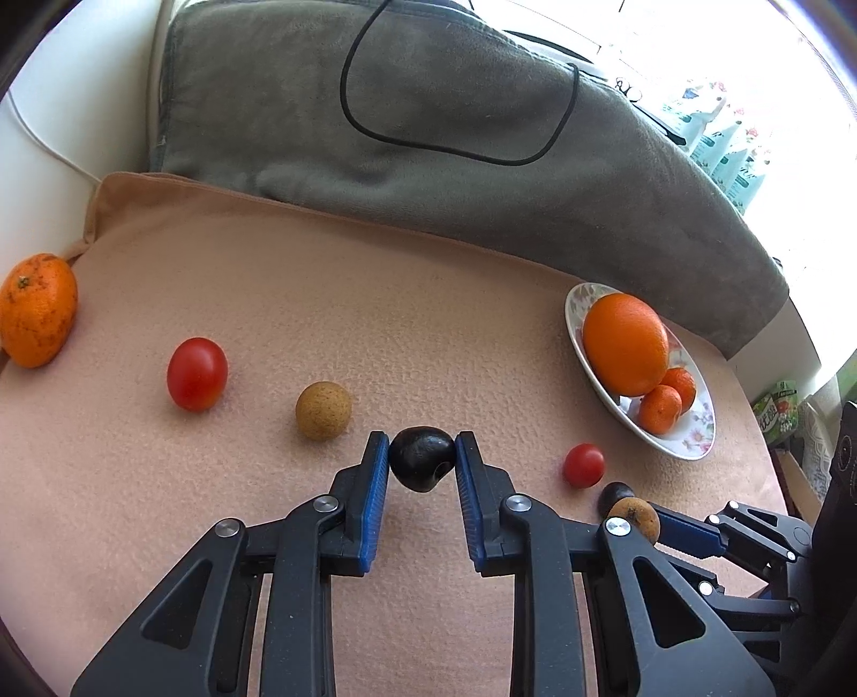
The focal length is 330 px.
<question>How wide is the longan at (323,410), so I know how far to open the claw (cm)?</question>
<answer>2.5 cm</answer>
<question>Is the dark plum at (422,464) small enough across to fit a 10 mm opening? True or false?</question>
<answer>false</answer>
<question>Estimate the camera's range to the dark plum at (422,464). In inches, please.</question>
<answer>4.2 in</answer>
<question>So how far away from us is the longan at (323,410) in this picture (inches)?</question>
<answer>5.2 in</answer>
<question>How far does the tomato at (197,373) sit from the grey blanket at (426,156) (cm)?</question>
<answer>20.7 cm</answer>
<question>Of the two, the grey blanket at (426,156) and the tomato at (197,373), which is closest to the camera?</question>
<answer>the tomato</answer>
